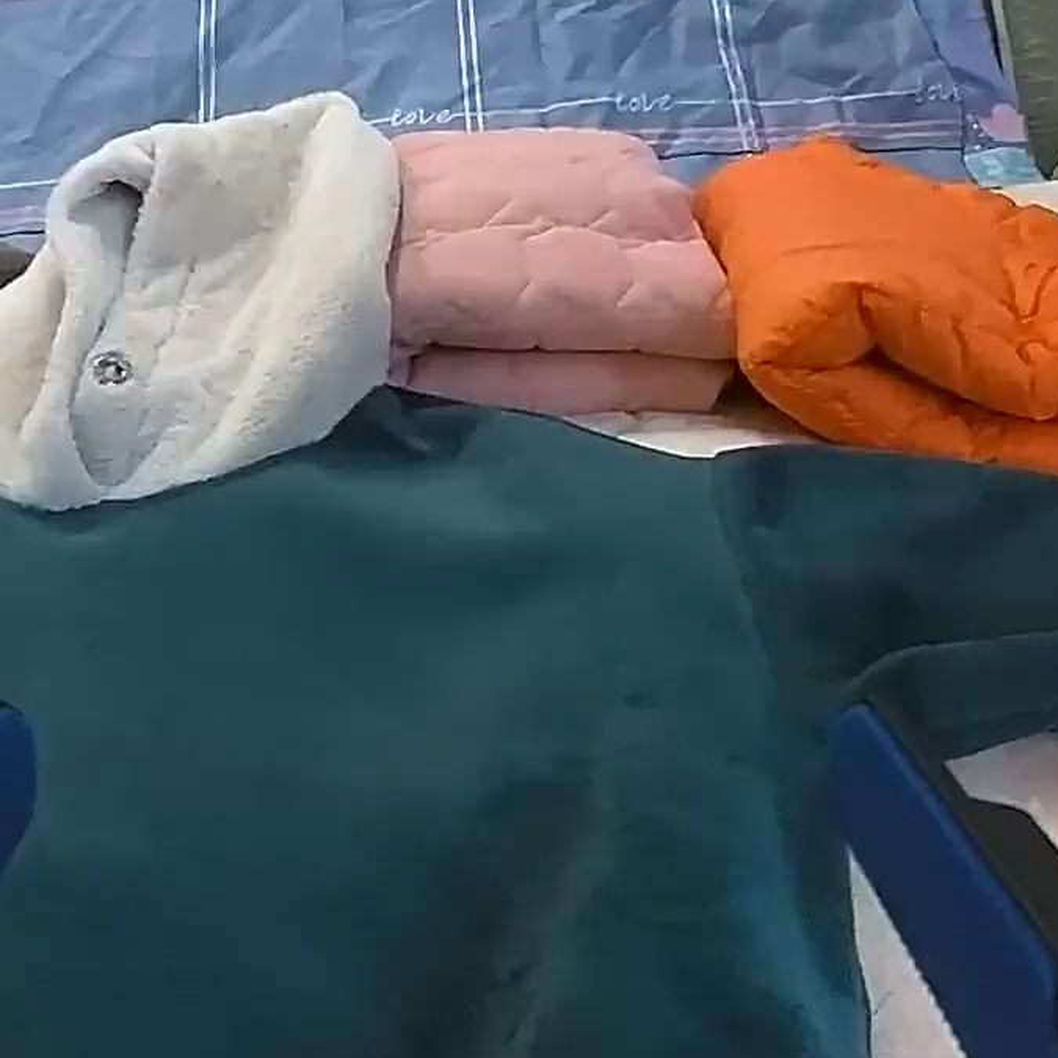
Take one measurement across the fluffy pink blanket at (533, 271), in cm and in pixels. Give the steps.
True size ~ 16.3 cm
Endpoints: (392, 271), (720, 271)
Size in the image = 720 - 392 = 328 px
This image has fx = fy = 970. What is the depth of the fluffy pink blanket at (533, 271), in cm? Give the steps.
Depth = focal length * true size / size in the image = 970 * 16.3 / 328 = 48.2 cm
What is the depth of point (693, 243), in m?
0.48
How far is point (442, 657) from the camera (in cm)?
32.8
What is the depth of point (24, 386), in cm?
44.4
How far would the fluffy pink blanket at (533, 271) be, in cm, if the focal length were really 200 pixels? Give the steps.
Depth = focal length * true size / size in the image = 200 * 16.3 / 328 = 9.9 cm
